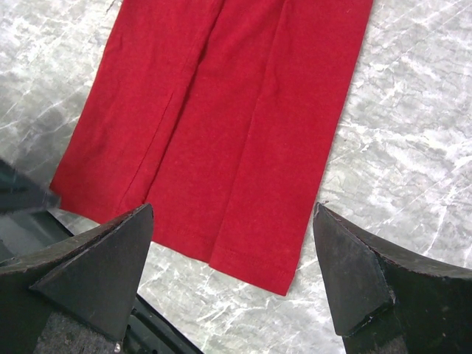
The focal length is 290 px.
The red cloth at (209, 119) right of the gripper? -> no
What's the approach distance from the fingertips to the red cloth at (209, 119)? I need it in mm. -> 169mm
